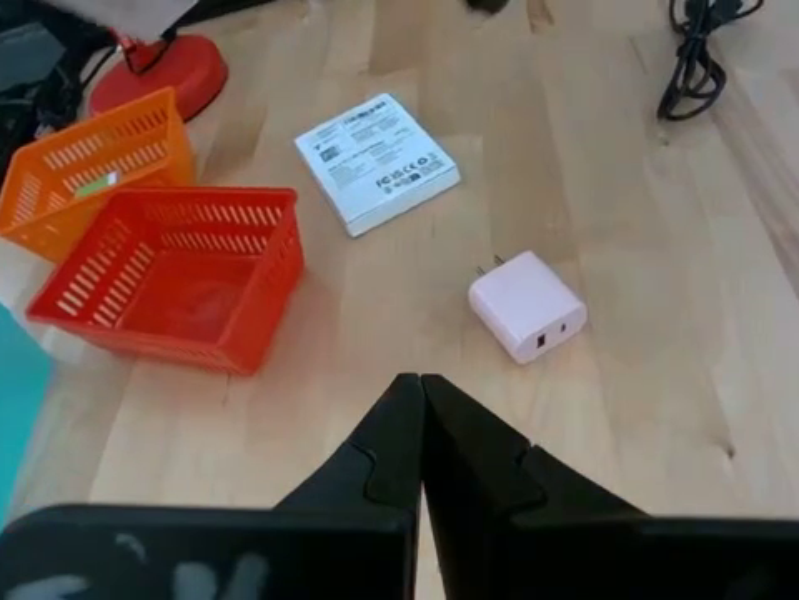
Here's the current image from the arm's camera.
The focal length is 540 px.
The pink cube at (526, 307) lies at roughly 11 inches from the camera.
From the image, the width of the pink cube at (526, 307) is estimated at 2 inches.
